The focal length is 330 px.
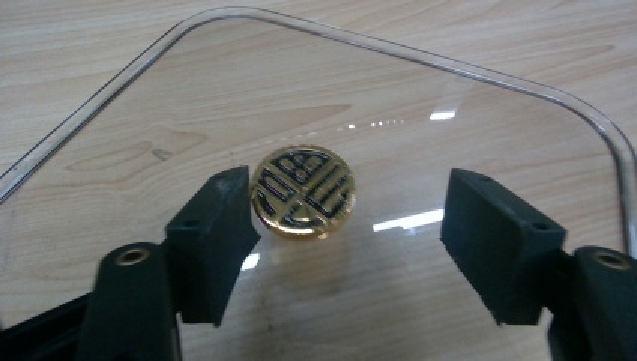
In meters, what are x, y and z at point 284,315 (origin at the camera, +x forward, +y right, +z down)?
(0.114, -0.012, 0.047)

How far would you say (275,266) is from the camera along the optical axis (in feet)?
0.40

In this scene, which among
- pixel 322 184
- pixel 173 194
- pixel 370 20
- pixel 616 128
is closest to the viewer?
pixel 322 184

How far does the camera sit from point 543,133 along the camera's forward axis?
160 mm

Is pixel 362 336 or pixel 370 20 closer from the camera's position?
pixel 362 336

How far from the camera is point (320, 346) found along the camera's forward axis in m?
0.11

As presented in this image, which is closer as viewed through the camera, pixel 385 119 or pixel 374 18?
pixel 385 119

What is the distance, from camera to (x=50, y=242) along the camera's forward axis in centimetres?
12.6

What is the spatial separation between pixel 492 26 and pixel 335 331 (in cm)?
20.8

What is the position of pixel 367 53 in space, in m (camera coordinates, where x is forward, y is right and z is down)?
(0.191, 0.028, -0.075)

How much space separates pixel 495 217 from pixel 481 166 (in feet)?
0.26

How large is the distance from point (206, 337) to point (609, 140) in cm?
20.0

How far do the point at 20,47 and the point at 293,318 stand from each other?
0.22 m

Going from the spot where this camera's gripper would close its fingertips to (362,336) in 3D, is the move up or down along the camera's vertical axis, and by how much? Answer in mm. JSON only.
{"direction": "down", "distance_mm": 45}

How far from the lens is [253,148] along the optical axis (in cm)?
15.2

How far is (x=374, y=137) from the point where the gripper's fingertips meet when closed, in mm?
54

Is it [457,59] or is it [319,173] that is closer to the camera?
[319,173]

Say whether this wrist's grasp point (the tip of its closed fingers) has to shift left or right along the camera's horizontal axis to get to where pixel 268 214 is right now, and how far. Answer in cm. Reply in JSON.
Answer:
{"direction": "left", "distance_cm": 2.2}

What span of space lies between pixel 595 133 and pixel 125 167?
0.23 m

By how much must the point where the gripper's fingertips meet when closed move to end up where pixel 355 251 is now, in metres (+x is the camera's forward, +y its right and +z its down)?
(0.013, 0.005, 0.020)

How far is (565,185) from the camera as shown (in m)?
0.14

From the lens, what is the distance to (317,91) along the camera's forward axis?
173 millimetres

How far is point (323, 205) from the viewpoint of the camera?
0.10 m

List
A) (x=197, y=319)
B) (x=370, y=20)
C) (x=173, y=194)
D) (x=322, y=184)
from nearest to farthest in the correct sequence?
1. (x=197, y=319)
2. (x=322, y=184)
3. (x=173, y=194)
4. (x=370, y=20)

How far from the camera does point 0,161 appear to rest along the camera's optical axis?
147 millimetres

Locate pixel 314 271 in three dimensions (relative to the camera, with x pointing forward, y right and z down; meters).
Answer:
(0.122, -0.001, 0.034)

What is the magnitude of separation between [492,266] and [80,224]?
0.484 feet
